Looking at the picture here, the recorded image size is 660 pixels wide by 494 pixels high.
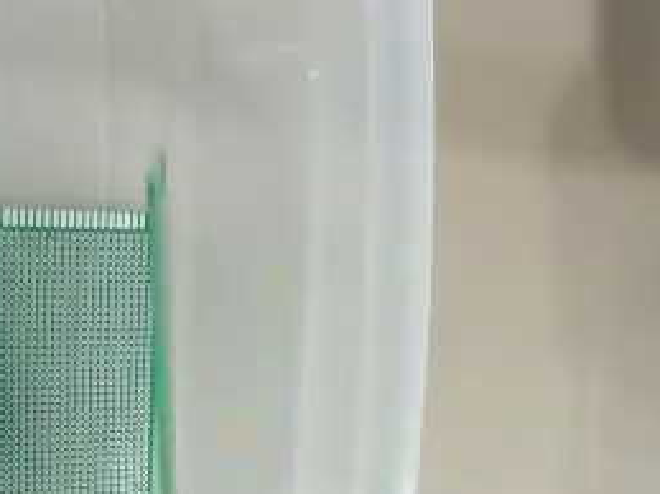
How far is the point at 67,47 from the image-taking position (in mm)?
271

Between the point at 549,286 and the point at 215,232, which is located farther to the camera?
the point at 549,286

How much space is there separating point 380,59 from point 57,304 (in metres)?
0.124

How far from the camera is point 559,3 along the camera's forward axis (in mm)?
379

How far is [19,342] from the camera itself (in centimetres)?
26.4

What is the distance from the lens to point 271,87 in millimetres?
270

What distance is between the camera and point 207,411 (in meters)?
0.299

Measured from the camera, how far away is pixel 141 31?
0.283 m

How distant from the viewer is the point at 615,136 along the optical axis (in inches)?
15.66

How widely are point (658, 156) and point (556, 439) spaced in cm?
13.9

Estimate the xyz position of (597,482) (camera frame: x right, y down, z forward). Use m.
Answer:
(0.125, 0.105, 0.402)

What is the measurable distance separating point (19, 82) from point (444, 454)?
0.211 metres

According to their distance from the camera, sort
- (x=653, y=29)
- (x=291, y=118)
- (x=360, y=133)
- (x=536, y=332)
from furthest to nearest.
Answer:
(x=653, y=29) > (x=536, y=332) > (x=291, y=118) > (x=360, y=133)

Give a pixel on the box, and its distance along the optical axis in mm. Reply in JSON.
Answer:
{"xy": [380, 120], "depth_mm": 221}

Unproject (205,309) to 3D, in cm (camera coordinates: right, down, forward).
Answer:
(-4.0, 2.0, 29.7)

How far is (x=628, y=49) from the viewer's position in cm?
40.2

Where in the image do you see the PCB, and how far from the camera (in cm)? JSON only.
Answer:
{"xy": [31, 398], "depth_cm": 26.6}

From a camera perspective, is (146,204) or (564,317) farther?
(564,317)

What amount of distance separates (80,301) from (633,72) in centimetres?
27.1
